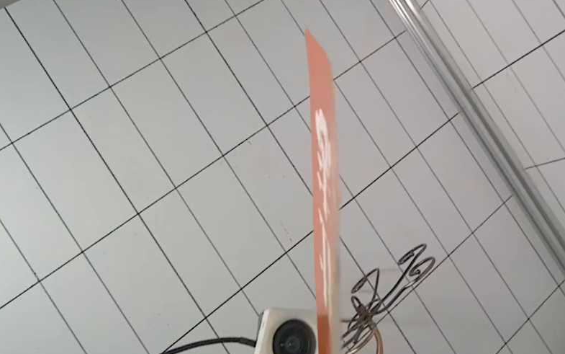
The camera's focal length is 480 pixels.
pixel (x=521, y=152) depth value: 796 millimetres
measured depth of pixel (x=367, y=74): 836 millimetres
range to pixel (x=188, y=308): 736 millimetres
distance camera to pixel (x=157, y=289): 736 millimetres
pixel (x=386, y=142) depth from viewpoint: 818 millimetres
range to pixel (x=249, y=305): 746 millimetres
